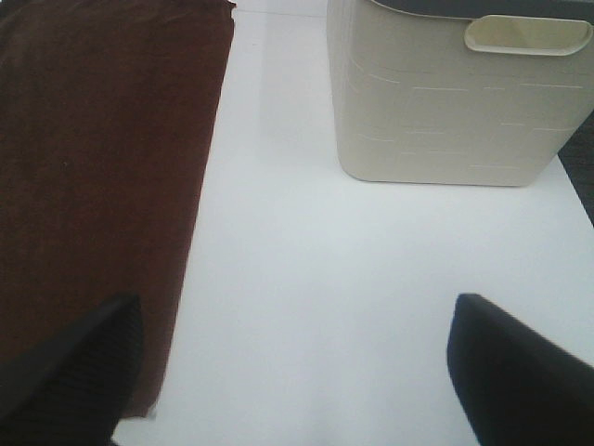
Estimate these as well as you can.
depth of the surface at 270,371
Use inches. 13.8 in.
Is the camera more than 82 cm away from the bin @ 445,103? No
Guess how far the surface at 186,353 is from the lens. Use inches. The depth is 13.9 in.
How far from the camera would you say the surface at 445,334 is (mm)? Its depth is about 379 mm.
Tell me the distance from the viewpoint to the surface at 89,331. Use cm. The camera is 9.3 cm from the surface at 89,331.
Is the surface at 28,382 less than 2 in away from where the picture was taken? No
